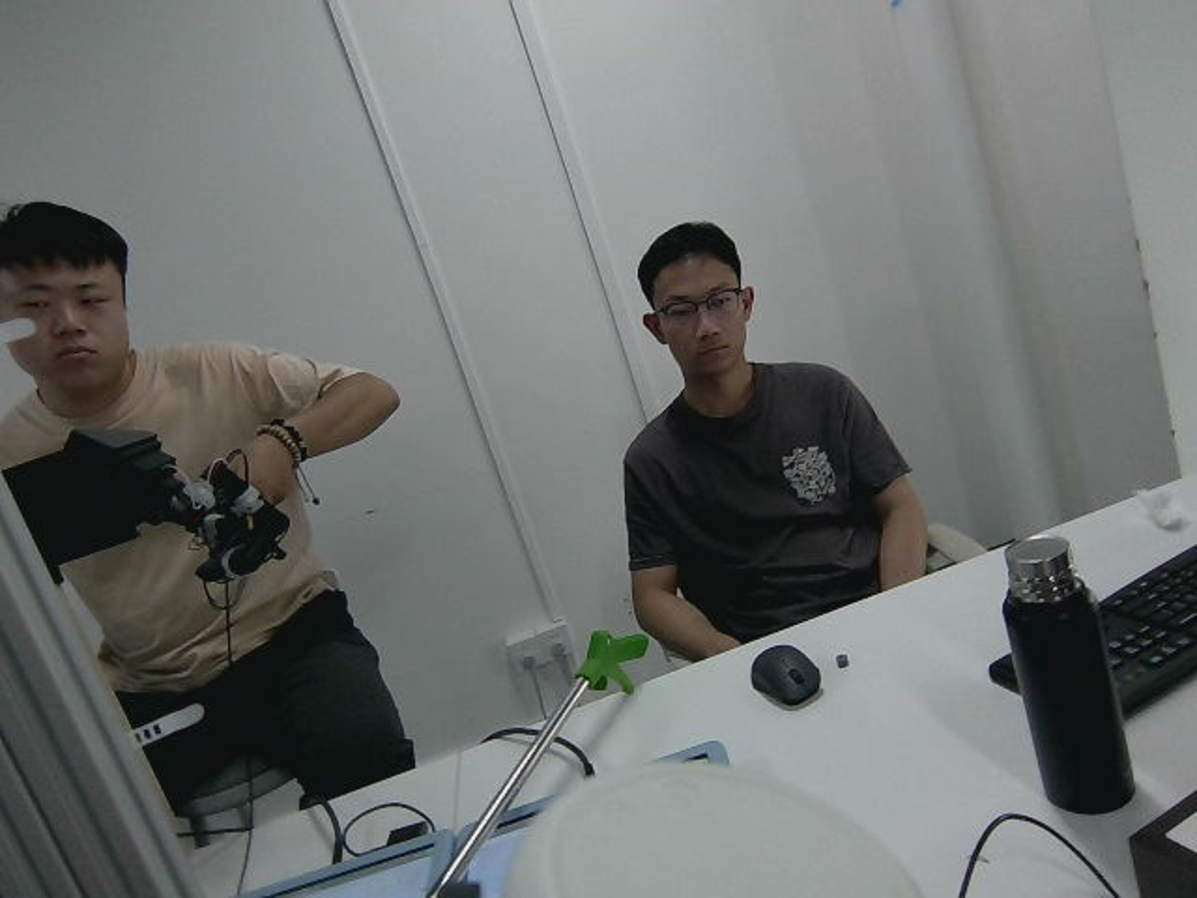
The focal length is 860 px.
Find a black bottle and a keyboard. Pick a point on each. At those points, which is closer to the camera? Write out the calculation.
Black bottle: pixel (1050, 608), depth ≈ 67.3 cm
Keyboard: pixel (1149, 618), depth ≈ 90.0 cm
Comparison: 67.3 < 90.0
Answer: black bottle
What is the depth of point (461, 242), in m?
2.22
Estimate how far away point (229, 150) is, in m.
2.11
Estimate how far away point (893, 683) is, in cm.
97.3
